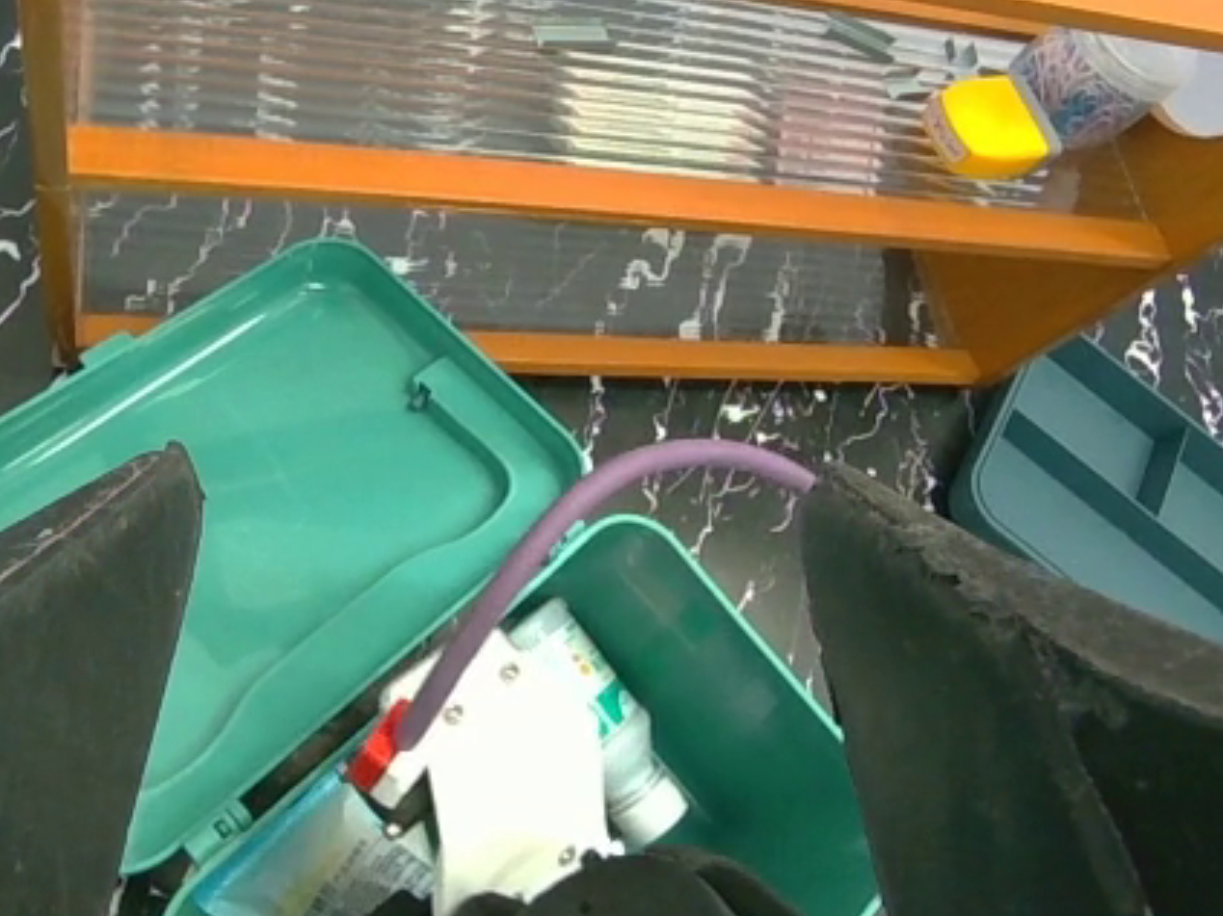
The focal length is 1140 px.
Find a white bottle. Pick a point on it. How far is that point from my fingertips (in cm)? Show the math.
Where the fingertips would meet: pixel (494, 487), depth ≈ 14.9 cm
White bottle: pixel (649, 804), depth ≈ 44.7 cm
Forward = object depth − fingertip depth = 44.7 − 14.9 = 29.8 cm
Right of the fingertips ≈ 5.8 cm
Down from the fingertips ≈ 16.4 cm
Straight-line distance = √(forward² + right² + down²) = √(29.8² + 5.8² + 16.4²) = 34.5 cm
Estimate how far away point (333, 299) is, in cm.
46.0
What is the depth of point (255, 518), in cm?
40.6
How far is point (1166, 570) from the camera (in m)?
0.630
